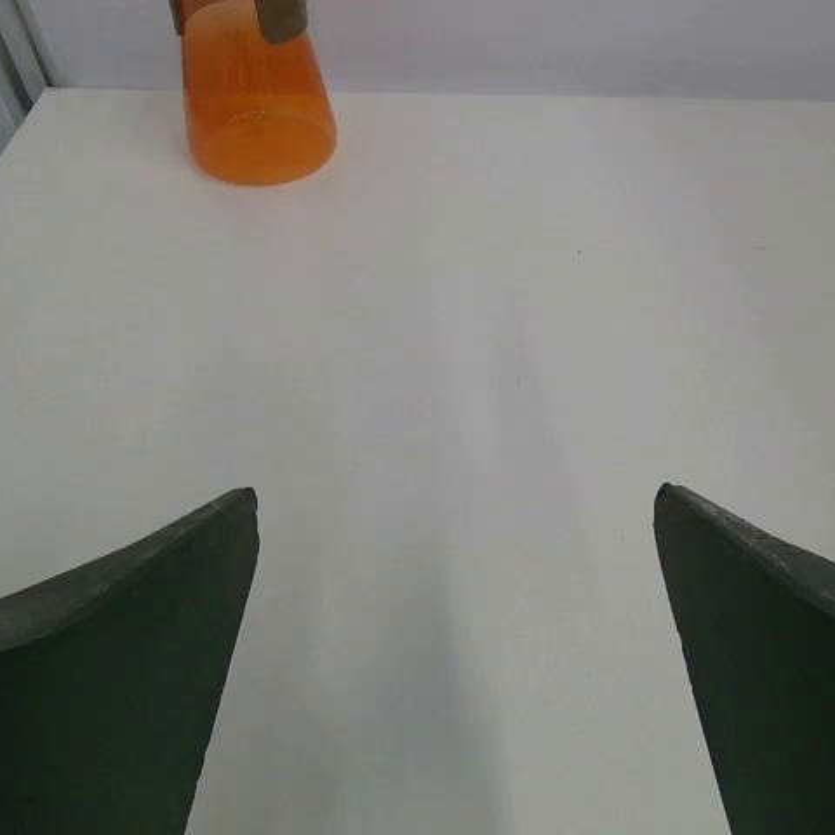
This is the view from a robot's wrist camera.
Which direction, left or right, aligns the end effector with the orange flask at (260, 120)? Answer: Easy: left.
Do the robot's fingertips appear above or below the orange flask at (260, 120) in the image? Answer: The robot's fingertips appear below the orange flask at (260, 120) in the image.
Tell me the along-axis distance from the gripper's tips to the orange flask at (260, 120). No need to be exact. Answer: Estimated 11 inches.
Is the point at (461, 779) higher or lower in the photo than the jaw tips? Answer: The point at (461, 779) is lower in the photo.
